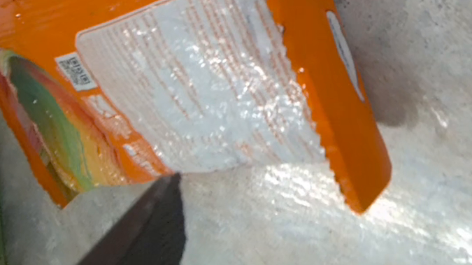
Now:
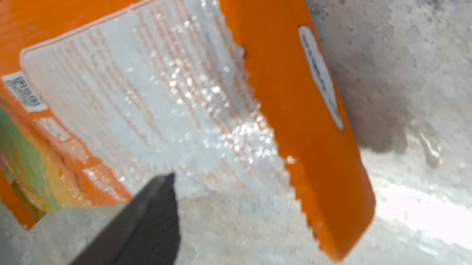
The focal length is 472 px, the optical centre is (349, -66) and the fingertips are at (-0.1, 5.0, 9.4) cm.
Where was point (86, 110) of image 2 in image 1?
[134, 86]
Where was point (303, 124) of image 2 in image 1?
[330, 96]
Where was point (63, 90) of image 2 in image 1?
[115, 68]
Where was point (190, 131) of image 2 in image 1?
[228, 103]
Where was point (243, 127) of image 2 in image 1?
[276, 99]
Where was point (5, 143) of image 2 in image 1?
[46, 125]
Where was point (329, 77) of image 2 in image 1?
[351, 57]
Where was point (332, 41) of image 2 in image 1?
[353, 27]
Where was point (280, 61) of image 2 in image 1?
[311, 40]
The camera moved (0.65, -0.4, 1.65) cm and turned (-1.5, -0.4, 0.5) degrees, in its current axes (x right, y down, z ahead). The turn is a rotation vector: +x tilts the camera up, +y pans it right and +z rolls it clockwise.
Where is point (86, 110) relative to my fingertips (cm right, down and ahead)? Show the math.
In image 1: (134, 86)
Lens distortion: small
Corrected for the turn = (134, 86) rotated by (1.5, 0.4, -0.5) degrees = (141, 74)
Parallax in x = 141 - 86 = 55 px
Pixels from centre = 141 - 349 = -208 px
Depth = (focal length * move right - pixels from centre * move ahead) / parallax = (472 * 0.65 - (-208) * 1.65) / 55 = (306.8 - (-343.2)) / 55 = 650 / 55 = 11.8 cm
Right of the camera ~ -6.5 cm
Down from the camera ~ 4.1 cm
From the fingertips = (right, down, depth) - fingertips = (-6.5, 4.1, 11.8) - (-0.1, 5.0, 9.4) = (-6.4, -0.9, 2.4) cm
Between the fingers? no
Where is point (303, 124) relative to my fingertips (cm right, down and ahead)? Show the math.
In image 1: (330, 96)
Lens distortion: small
Corrected for the turn = (330, 96) rotated by (1.5, 0.4, -0.5) degrees = (335, 82)
Parallax in y = 82 - 124 = -42 px
Pixels from centre = 82 - (-66) = 148 px
Depth = (focal length * move down - pixels from centre * move ahead) / parallax = (472 * (-0.4) - 148 * 1.65) / (-42) = (-188.8 - 244.2) / (-42) = -433 / (-42) = 10.3 cm
Right of the camera ~ -1.0 cm
Down from the camera ~ 3.9 cm
From the fingertips = (right, down, depth) - fingertips = (-1.0, 3.9, 10.3) - (-0.1, 5.0, 9.4) = (-0.9, -1.1, 0.9) cm
Between the fingers? maybe
